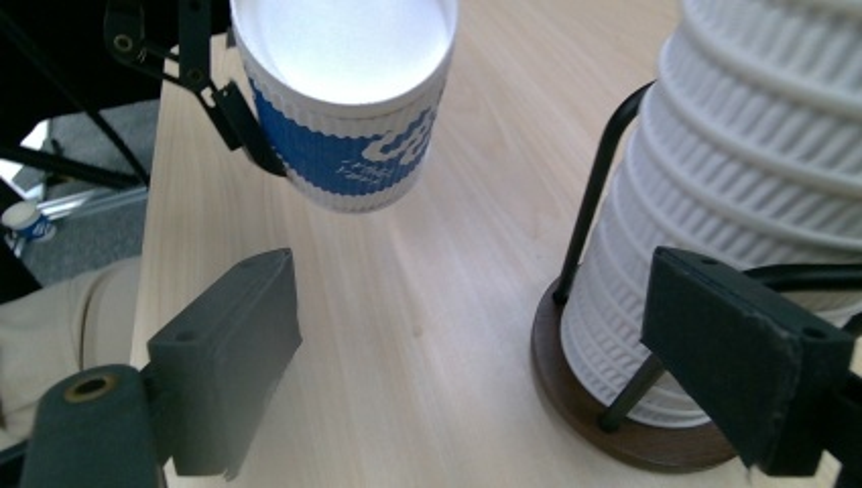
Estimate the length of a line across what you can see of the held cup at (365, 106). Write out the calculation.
Physical size ≈ 5.6 cm
Edges: (257, 106), (438, 106)
Size in the image = 438 − 257 = 181 px
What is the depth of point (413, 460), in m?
0.195
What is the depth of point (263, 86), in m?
0.125
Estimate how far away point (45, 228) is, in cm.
128.7
